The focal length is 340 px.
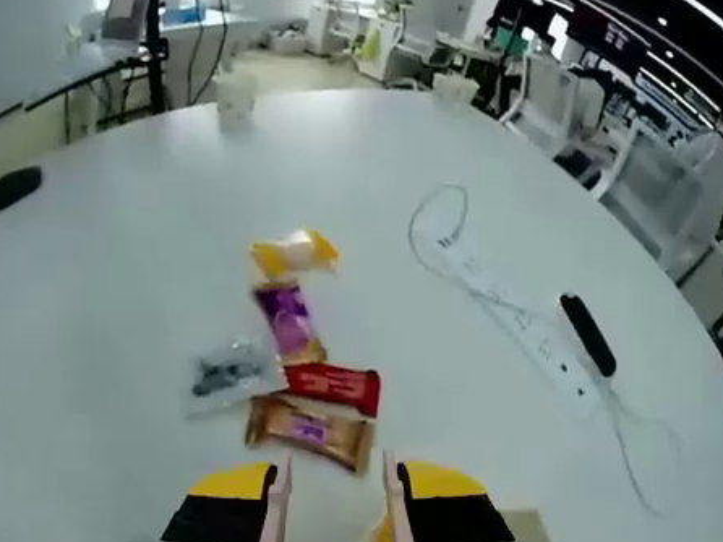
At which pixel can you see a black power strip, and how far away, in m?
[589, 333], 0.346 m

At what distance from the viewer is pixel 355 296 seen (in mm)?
317

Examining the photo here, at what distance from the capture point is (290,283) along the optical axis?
29.9 cm

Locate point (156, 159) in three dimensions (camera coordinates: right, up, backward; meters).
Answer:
(-0.283, 0.164, -0.404)

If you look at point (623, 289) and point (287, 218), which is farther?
point (623, 289)

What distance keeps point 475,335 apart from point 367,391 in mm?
133

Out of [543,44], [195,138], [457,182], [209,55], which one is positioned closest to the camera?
[195,138]

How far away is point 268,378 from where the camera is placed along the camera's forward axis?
22.3cm

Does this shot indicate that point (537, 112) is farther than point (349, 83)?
No

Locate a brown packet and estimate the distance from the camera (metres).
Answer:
(308, 429), 0.207 metres

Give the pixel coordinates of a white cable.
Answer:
[479,268]

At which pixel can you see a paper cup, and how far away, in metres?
(235,96), 0.462 metres

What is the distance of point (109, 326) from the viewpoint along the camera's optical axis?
23.3 cm

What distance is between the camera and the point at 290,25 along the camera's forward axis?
3.666 meters

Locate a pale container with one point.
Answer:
(521, 533)

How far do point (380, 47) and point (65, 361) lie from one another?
12.690 ft

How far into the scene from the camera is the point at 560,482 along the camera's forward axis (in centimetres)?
22.8

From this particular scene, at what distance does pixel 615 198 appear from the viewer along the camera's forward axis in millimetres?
1211

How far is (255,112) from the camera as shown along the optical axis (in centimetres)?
54.8

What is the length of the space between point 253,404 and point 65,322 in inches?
7.73

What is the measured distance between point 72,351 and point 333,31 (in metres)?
4.453

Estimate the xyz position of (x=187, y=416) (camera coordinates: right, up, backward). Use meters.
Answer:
(-0.124, -0.102, -0.206)
